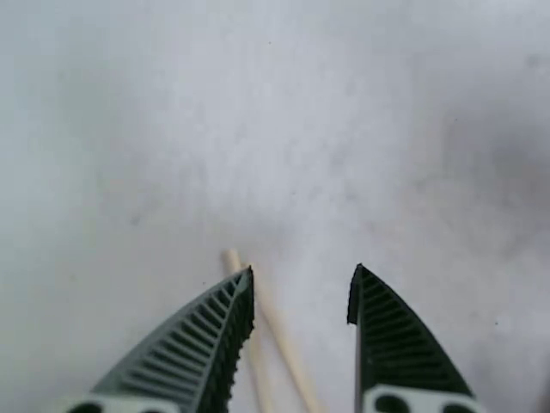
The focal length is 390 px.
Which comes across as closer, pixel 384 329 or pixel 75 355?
pixel 384 329

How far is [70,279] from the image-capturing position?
16.6cm

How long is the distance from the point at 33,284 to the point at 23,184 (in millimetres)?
43

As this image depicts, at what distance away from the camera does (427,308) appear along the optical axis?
0.497 ft

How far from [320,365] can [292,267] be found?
39mm

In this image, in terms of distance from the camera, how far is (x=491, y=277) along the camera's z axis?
0.150 m

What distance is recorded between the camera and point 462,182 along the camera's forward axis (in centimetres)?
15.3

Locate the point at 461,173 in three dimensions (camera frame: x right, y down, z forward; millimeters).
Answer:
(77, -11, 154)

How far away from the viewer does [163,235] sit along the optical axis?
0.163 meters

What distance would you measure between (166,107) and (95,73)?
3.6cm

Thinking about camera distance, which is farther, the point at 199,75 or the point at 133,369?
the point at 199,75

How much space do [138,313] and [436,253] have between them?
123 mm

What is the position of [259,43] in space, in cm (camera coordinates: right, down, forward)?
(-0.3, -6.8, 16.8)

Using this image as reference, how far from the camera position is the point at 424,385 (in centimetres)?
8.7

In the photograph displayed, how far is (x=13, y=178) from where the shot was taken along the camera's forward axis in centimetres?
17.2

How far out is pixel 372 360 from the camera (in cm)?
9.6

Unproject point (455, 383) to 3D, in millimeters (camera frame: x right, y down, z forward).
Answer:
(42, 40, 86)

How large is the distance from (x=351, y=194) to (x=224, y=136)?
5.8 cm

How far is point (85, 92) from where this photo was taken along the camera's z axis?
0.173 meters

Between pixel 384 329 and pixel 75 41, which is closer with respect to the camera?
pixel 384 329

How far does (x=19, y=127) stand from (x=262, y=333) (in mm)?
139
